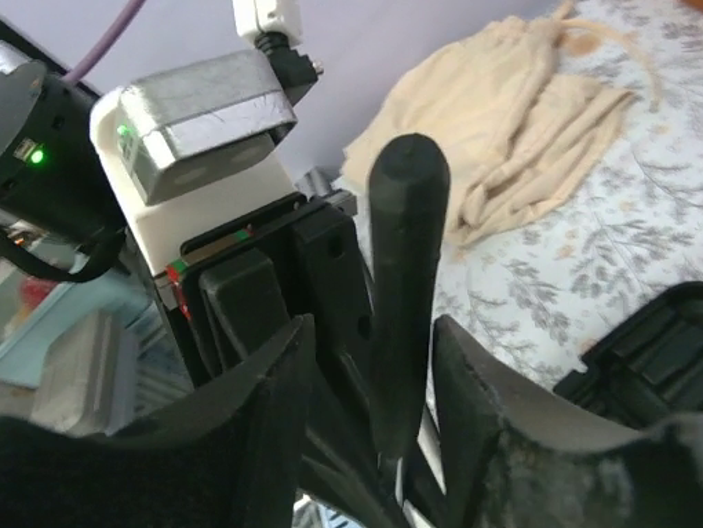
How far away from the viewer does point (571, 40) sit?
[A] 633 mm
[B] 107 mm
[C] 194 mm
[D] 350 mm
A
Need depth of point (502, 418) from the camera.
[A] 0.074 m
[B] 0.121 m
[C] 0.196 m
A
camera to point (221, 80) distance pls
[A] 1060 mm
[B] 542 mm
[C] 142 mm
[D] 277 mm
C
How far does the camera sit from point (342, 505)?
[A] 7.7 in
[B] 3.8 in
A
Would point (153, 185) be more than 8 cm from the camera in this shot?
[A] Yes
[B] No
A
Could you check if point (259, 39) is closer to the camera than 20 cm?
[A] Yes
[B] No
A
